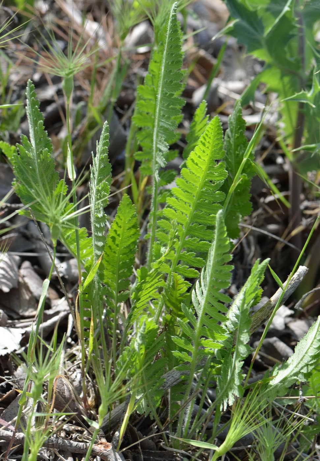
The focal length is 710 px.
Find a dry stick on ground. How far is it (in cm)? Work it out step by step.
Position in the image: (255, 324)
Edge pixels: (102, 429), (307, 271)
Apparent size = sqrt((307 - 102)^2 + (429 - 271)^2) = 259 px
Actual size: about 18.0 cm
Distance = focal length * actual size / apparent size = 710 * 18.0 / 259 = 49.3 cm
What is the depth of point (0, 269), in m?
0.628
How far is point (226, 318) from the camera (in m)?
0.465
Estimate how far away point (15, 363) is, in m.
0.562
